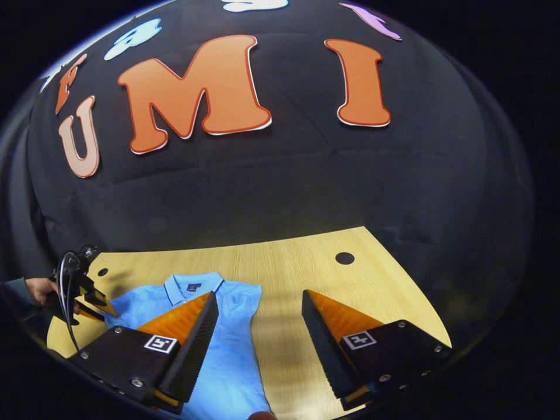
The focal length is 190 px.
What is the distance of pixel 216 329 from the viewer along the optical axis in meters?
0.278

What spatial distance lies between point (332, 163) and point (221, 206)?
31.2 cm

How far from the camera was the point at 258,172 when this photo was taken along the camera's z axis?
436mm

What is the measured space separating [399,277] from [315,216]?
31.1 cm

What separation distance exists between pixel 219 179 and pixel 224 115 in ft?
0.579

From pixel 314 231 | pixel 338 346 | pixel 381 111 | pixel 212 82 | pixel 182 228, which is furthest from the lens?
pixel 314 231

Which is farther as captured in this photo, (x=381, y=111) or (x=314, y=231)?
(x=314, y=231)

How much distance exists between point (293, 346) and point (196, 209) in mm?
441

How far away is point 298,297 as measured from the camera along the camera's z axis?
36.3 centimetres

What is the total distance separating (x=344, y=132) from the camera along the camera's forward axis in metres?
0.398

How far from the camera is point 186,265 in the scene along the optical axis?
47.8 cm

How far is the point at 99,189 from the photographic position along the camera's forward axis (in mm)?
375

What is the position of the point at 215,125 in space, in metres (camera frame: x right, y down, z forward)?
(-0.134, -0.211, 0.354)

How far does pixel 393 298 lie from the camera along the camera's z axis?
1.031ft

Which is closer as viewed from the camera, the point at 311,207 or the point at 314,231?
the point at 311,207

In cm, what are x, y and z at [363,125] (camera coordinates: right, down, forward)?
(21.4, -23.4, 38.8)

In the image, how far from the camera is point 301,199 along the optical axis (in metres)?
0.500

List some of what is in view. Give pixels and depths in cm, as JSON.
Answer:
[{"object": "black cloth wall", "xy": [253, 181], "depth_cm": 44.8}]
